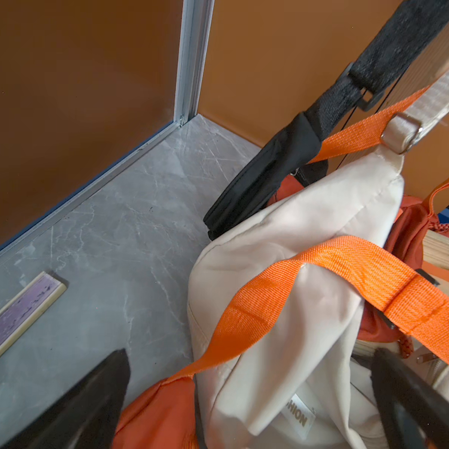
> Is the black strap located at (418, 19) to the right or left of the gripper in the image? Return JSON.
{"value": "right"}
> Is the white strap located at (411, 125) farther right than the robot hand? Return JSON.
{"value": true}
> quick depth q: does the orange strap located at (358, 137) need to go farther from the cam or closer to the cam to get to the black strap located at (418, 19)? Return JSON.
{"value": "closer"}
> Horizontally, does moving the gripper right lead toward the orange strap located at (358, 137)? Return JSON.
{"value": true}
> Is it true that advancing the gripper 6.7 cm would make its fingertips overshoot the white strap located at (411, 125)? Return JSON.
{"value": false}
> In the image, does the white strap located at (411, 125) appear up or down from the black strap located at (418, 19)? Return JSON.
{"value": "down"}
